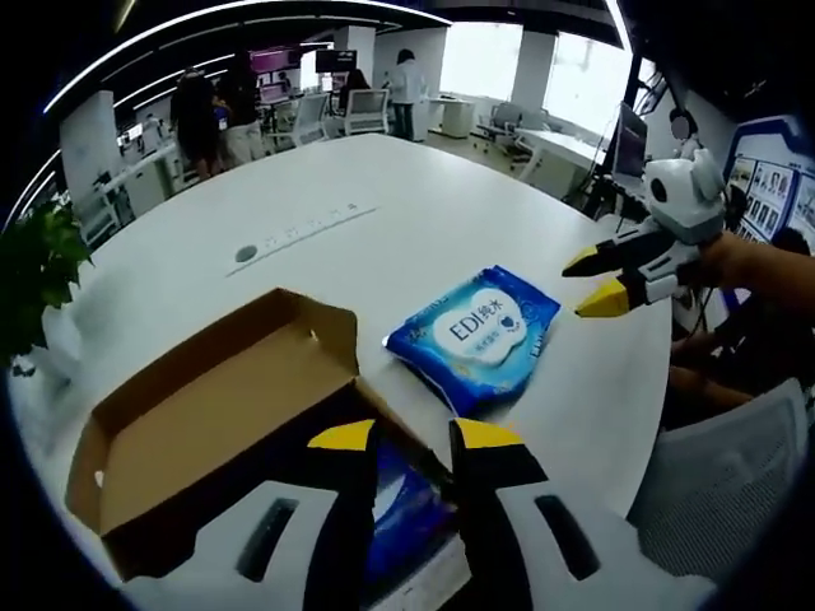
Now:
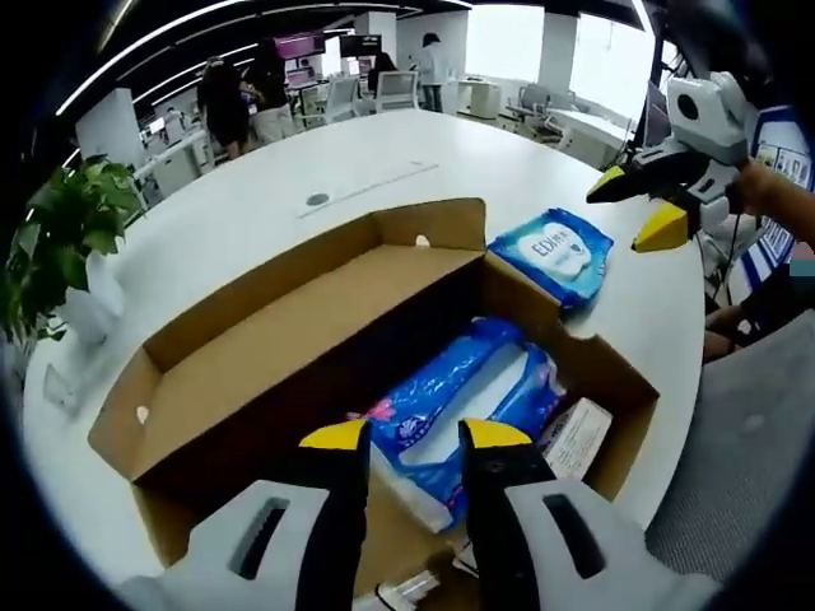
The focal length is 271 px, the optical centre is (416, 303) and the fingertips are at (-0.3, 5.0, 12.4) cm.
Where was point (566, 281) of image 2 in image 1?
[485, 372]
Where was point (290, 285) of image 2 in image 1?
[205, 366]
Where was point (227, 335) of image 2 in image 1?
[156, 412]
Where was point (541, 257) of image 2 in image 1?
[460, 342]
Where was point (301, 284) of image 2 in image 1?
[214, 365]
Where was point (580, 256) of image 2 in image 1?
[511, 333]
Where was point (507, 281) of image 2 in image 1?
[378, 415]
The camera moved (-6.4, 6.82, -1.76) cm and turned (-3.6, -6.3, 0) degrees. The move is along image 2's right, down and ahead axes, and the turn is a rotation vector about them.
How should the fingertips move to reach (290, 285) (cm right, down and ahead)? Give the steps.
In image 1: (205, 366)
Lens distortion: too large to triangulate
Depth by eye: about 25.0 cm
Right of the camera: about -12.6 cm
Down from the camera: about -1.8 cm
Offset = (right, down, depth) - fingertips = (-12.6, -1.8, 25.0) - (-0.3, 5.0, 12.4) = (-12.3, -6.8, 12.6) cm
Between the fingers? no
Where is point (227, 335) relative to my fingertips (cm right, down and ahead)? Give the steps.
In image 1: (156, 412)
Lens distortion: too large to triangulate
Depth by eye: about 20.5 cm
Right of the camera: about -17.6 cm
Down from the camera: about 2.9 cm
Offset = (right, down, depth) - fingertips = (-17.6, 2.9, 20.5) - (-0.3, 5.0, 12.4) = (-17.3, -2.1, 8.1) cm
Between the fingers? no
